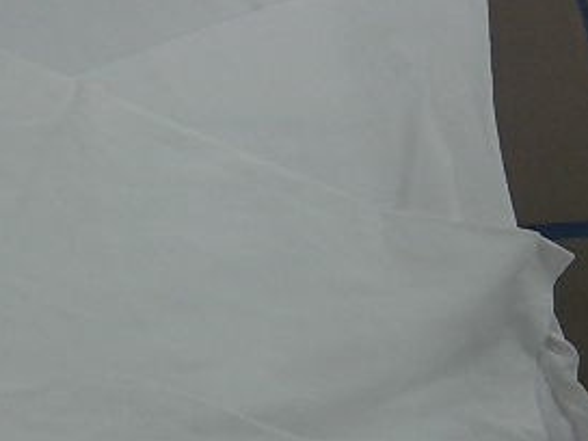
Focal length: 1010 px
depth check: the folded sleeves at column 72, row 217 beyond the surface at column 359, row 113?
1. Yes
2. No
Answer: 2.
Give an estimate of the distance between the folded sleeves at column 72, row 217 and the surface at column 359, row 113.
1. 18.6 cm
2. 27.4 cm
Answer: 1.
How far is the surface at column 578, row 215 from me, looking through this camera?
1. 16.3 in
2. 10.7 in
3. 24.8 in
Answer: 3.
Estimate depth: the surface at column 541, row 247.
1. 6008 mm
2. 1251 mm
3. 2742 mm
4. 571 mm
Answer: 4.
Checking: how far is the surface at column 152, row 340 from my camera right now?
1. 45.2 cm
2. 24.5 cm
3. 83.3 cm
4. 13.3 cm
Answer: 1.
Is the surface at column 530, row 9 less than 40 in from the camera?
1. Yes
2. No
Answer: 1.
